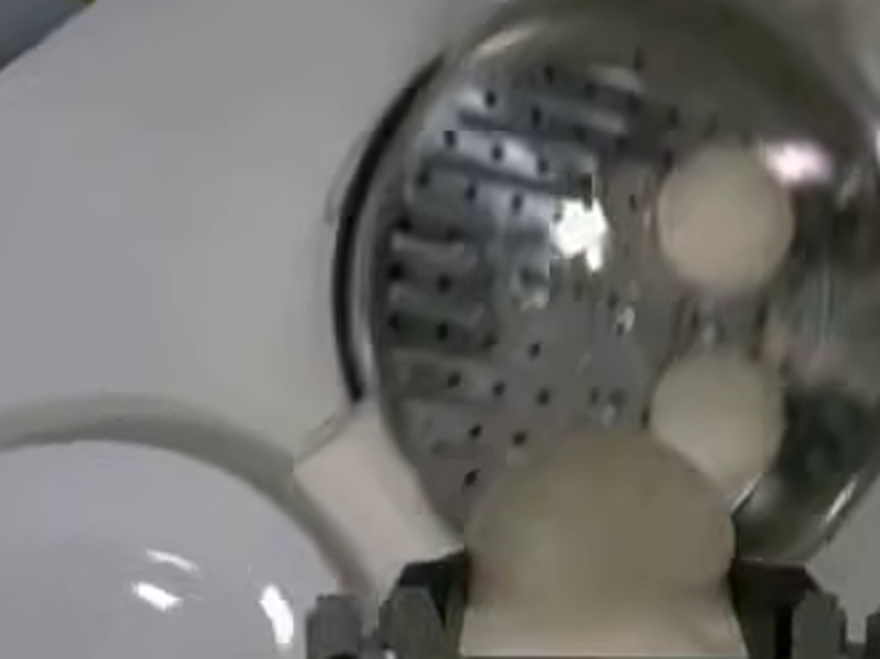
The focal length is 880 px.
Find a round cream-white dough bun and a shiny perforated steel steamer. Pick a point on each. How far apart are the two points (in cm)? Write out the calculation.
Round cream-white dough bun: at (724, 204), depth ≈ 46.5 cm
Shiny perforated steel steamer: at (516, 313), depth ≈ 44.1 cm
Difference across the image ≈ 12.5 cm
Depth difference = 46.5 - 44.1 = 2.4 cm
Distance = √(difference across the image² + depth difference²) = √(12.5² + 2.4²) = 12.7 cm
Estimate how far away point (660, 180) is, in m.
0.470
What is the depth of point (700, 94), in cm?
47.7
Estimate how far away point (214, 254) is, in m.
0.517
